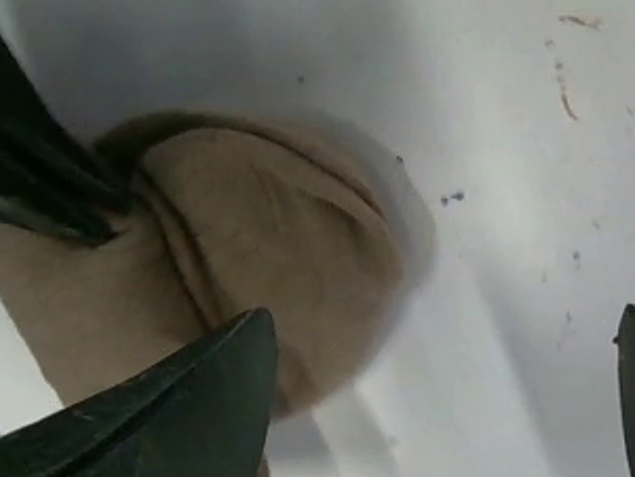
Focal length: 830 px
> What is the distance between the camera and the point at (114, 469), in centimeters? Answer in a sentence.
From where the picture was taken, the point at (114, 469) is about 9.1 cm away.
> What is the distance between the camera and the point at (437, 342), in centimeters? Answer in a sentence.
From where the picture was taken, the point at (437, 342) is about 21.7 cm away.
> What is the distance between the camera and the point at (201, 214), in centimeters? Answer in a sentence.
From where the picture was taken, the point at (201, 214) is about 21.4 cm away.
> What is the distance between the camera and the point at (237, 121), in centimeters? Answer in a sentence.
From where the picture was taken, the point at (237, 121) is about 21.2 cm away.
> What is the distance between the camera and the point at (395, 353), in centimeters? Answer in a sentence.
From where the picture was taken, the point at (395, 353) is about 22.3 cm away.
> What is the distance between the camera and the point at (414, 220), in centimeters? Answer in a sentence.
From where the picture was taken, the point at (414, 220) is about 20.7 cm away.
